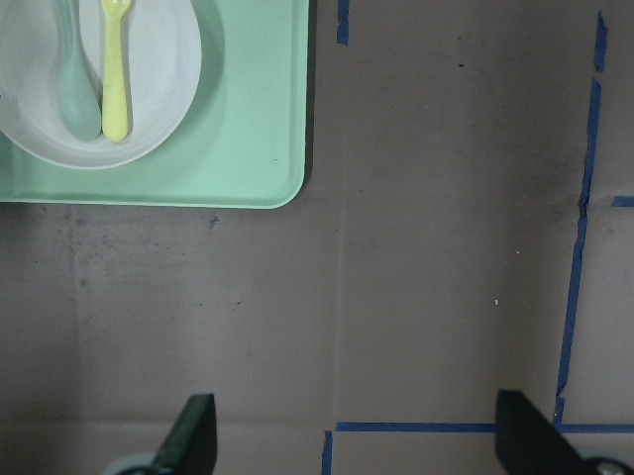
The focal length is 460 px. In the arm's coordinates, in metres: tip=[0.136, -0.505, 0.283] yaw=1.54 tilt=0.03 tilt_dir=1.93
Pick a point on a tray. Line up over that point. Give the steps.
Tray: pixel (234, 153)
Going straight down, the gripper lands at: (325, 271)
Error right in the image ~ -0.083 m
Error up in the image ~ 0.114 m
Image right, in the arm's axes = (cos(yaw), sin(yaw)) = (cos(1.54), sin(1.54)) = (0.031, 1.000)
Image up, in the arm's axes = (-sin(yaw), cos(yaw)) = (-1.000, 0.031)
Move = error right * image right + error up * image up = -0.083 * (0.031, 1.000) + 0.114 * (-1.000, 0.031) = (-0.117, -0.079) m
New position = tip + move = (0.136, -0.505) + (-0.117, -0.079) = (0.019, -0.584) m
Length of the move = sqrt((-0.117)**2 + (-0.079)**2) = 0.141 m
Lined up before moving (within 0.02 m)? 0.141 >= 0.02, so no
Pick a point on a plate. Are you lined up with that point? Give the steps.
Plate: pixel (161, 27)
Going straight down, the gripper lands at: (325, 271)
Error right in the image ~ -0.140 m
Error up in the image ~ 0.223 m
Image right, in the arm's axes = (cos(yaw), sin(yaw)) = (cos(1.54), sin(1.54)) = (0.031, 1.000)
Image up, in the arm's axes = (-sin(yaw), cos(yaw)) = (-1.000, 0.031)
Move = error right * image right + error up * image up = -0.140 * (0.031, 1.000) + 0.223 * (-1.000, 0.031) = (-0.227, -0.133) m
New position = tip + move = (0.136, -0.505) + (-0.227, -0.133) = (-0.091, -0.638) m
Length of the move = sqrt((-0.227)**2 + (-0.133)**2) = 0.263 m
Lined up (within 0.02 m)? 0.263 >= 0.02, so no
